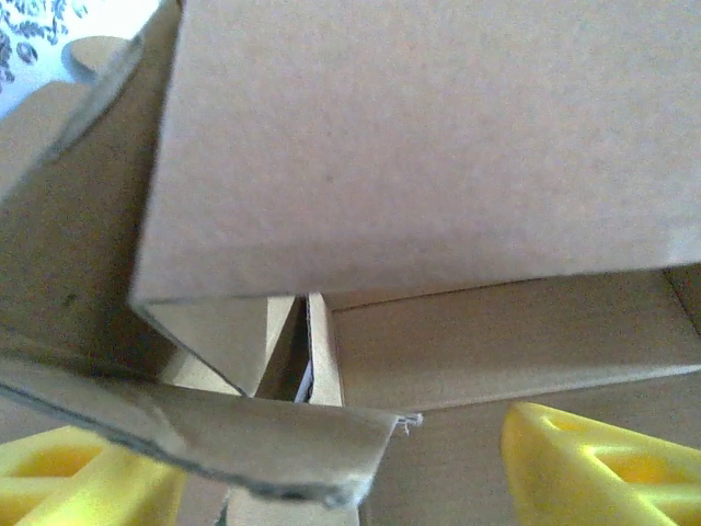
How far do you reckon the surface at (423,435) is from the surface at (52,475)?
Answer:
The direct distance between the surface at (423,435) and the surface at (52,475) works out to 13.1cm.
Say the depth of the surface at (611,355).
Answer:
Judging by eye, the surface at (611,355) is 17.3cm from the camera.
Compute the depth of the surface at (542,266) in camera coordinates.
Answer:
From the lens, the surface at (542,266) is about 4.2cm away.
how much farther is the surface at (688,302) compared to the surface at (52,475)
Answer:
Taking the surface at (52,475) as the reference, the surface at (688,302) is farther away by 10.3cm.
Not the pixel distance, the real one: how far is the surface at (611,355) from the surface at (561,339)?
Answer:
Between the surface at (611,355) and the surface at (561,339), the distance is 1.9cm.
What's the z-distance of the surface at (423,435) from the camera?
Answer:
The z-distance from the camera to the surface at (423,435) is 17.0cm.
